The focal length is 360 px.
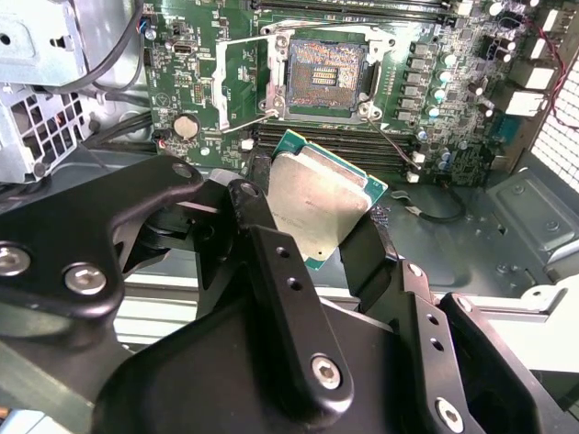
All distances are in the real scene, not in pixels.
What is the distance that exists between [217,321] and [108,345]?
0.77 inches

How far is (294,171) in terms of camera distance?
0.453 feet

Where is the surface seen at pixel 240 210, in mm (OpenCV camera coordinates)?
(-14, -2, 106)

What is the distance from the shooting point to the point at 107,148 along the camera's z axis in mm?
341

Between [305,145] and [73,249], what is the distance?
0.304 ft

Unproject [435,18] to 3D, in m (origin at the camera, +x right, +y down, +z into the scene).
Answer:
(0.106, -0.144, 0.261)

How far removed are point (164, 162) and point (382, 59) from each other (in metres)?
0.228

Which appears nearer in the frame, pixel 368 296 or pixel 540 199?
pixel 368 296

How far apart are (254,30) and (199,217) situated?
0.696 ft

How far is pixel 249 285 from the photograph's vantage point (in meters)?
0.087

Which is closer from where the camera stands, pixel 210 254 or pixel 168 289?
pixel 210 254

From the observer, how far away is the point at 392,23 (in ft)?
0.863

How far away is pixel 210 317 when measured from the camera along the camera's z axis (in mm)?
73

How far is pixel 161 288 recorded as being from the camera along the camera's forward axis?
0.718 feet

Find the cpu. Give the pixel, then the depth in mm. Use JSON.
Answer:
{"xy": [322, 194], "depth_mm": 141}

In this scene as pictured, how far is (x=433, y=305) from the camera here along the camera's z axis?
4.07 inches

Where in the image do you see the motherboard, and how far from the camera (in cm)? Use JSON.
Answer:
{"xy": [455, 145], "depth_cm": 31.9}

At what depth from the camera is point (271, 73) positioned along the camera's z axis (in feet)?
0.921

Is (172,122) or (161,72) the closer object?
(161,72)
